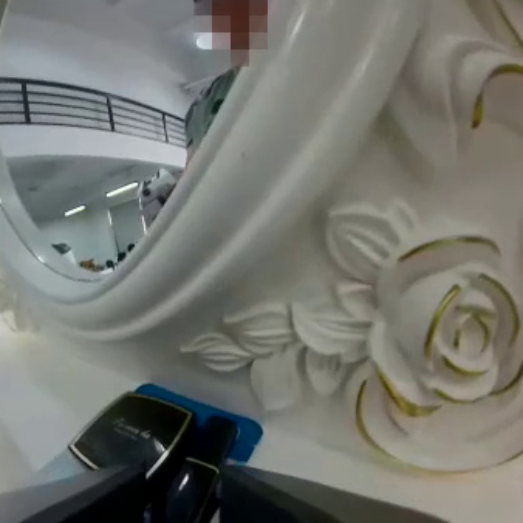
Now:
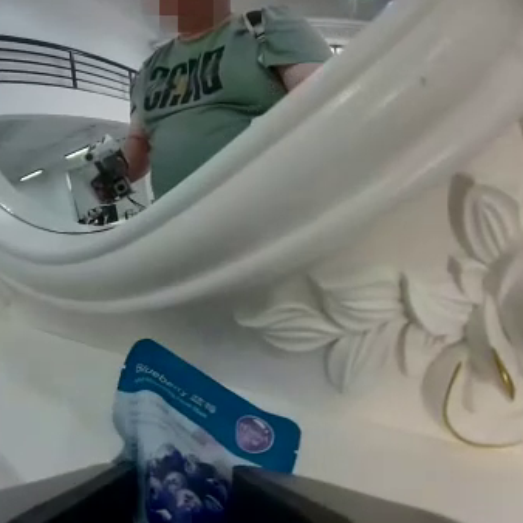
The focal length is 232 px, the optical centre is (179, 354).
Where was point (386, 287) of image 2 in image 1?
[275, 315]
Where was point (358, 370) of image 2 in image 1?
[275, 387]
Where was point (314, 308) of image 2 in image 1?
[227, 336]
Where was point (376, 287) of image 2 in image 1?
[267, 316]
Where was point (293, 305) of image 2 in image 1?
[211, 334]
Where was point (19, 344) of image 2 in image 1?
[44, 361]
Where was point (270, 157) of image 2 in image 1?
[167, 237]
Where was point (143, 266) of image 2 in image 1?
[114, 309]
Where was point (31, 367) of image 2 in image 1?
[50, 379]
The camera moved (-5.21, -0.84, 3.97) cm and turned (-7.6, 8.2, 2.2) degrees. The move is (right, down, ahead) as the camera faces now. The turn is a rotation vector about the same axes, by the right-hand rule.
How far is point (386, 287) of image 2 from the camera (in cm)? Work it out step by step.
Same point in image 1: (275, 315)
Lens distortion: too large to triangulate
Depth by eye ~ 7.3 cm
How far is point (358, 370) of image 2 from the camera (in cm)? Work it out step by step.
Same point in image 1: (275, 387)
Lens distortion: too large to triangulate
Depth by eye ~ 10.0 cm
